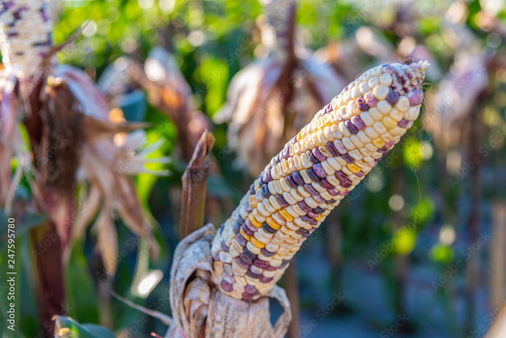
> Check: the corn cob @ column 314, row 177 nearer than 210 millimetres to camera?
Nope
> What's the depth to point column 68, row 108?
Roughly 479 millimetres
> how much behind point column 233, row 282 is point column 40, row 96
Roughly 116 millimetres
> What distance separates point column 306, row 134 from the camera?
Roughly 321 millimetres
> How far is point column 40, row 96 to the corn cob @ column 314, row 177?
Roughly 256 millimetres
